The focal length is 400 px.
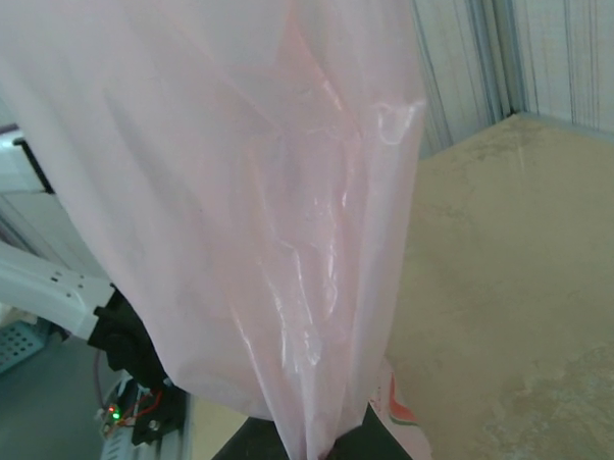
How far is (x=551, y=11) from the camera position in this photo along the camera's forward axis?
642 millimetres

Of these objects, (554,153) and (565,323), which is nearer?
(565,323)

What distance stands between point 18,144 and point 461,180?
2.025 ft

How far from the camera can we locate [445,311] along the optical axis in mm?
476

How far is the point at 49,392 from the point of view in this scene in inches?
27.16

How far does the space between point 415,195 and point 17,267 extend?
58.6 cm

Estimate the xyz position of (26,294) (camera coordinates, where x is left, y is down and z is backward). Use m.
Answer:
(0.327, 0.075, -0.467)

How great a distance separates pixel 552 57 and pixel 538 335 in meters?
0.532

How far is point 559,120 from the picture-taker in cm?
71.7

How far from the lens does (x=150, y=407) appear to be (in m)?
0.530

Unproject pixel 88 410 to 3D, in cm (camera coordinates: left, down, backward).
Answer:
(33.0, 27.3, -61.0)

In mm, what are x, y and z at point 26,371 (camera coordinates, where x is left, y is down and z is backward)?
(544, 274, -781)

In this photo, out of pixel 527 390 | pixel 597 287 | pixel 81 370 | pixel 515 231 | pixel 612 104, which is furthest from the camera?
pixel 81 370

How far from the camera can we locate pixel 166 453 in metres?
0.482

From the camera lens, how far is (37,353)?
81.2cm

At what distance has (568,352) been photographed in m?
0.378

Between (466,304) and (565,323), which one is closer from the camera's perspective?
(565,323)

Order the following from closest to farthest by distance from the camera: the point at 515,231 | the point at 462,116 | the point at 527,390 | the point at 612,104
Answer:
the point at 527,390 < the point at 515,231 < the point at 612,104 < the point at 462,116

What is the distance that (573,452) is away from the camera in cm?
31.5

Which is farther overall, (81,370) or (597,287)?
(81,370)

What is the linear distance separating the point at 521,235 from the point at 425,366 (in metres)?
0.228

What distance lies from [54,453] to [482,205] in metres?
0.712

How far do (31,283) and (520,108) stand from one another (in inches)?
35.50
